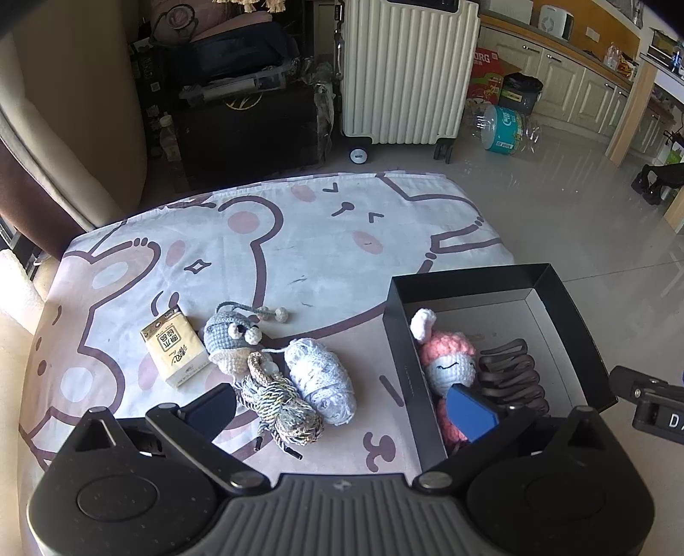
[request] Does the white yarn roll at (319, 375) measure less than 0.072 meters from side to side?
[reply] yep
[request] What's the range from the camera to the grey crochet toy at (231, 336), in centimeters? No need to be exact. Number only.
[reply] 27
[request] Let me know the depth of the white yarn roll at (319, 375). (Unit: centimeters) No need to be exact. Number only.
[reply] 26
